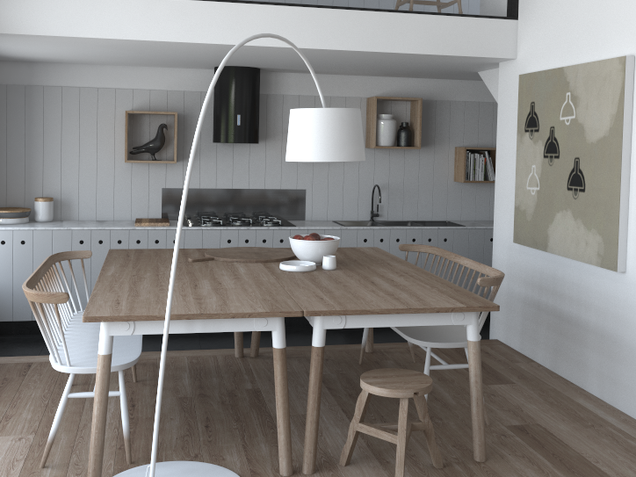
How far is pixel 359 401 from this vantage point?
358 centimetres

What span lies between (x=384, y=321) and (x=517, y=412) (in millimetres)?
1313

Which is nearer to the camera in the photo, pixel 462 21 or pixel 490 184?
pixel 462 21

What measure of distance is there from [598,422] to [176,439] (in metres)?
2.26

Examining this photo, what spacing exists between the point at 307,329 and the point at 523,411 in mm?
2714

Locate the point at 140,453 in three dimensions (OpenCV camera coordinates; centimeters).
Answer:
(-84, 102, 378)

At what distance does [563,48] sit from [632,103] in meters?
0.88

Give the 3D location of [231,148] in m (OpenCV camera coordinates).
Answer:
(-0.81, -0.85, 7.21)

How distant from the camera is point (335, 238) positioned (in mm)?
4827

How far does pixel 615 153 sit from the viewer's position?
439 centimetres

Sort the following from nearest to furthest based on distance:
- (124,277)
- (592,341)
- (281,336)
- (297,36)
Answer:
(281,336), (124,277), (592,341), (297,36)

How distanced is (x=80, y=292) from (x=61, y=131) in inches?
57.9

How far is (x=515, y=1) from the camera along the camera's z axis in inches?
222

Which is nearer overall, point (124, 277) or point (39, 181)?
point (124, 277)

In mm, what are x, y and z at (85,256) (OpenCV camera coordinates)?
(-1405, 109, 4733)

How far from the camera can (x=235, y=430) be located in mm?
4101

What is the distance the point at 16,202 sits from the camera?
22.6ft

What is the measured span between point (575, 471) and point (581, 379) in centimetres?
133

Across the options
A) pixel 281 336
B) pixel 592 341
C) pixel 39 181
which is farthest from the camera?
pixel 39 181

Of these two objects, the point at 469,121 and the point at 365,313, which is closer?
the point at 365,313

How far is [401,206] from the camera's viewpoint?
25.0ft

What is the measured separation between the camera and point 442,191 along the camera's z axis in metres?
7.70

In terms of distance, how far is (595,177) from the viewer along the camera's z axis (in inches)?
181
